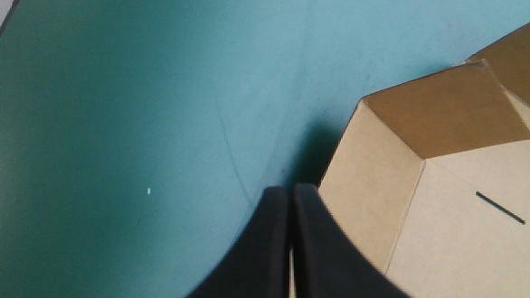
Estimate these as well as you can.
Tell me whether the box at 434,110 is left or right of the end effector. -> right
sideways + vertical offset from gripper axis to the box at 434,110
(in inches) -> right by 4.2 / down by 1.9
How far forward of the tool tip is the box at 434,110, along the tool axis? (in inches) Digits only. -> 7.7
